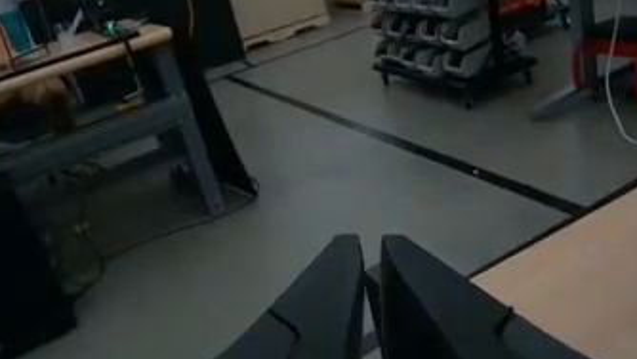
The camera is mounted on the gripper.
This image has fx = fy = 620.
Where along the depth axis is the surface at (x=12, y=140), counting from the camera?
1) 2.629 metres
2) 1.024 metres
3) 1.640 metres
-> 1
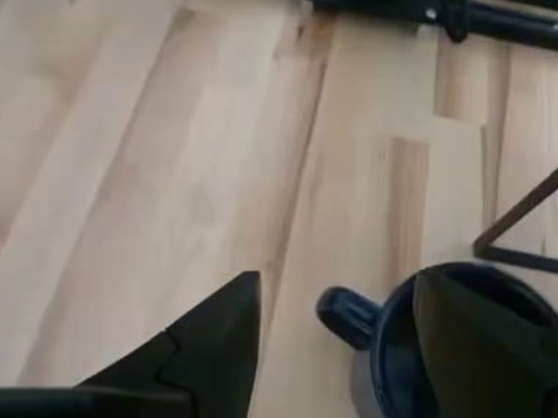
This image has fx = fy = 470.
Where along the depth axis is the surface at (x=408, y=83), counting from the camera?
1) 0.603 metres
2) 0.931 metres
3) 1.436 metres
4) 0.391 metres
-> 4
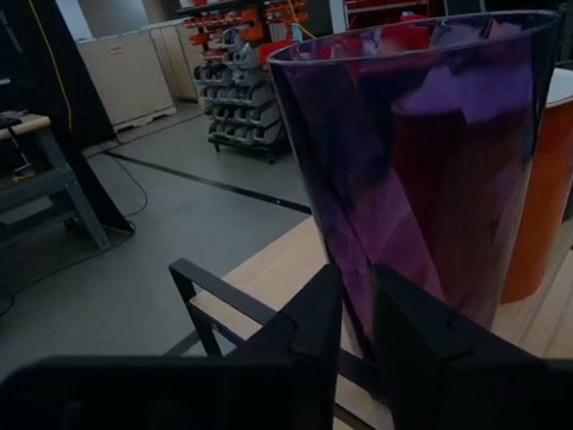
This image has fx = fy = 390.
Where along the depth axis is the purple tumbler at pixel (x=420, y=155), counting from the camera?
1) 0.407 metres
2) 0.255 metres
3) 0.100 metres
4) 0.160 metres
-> 3
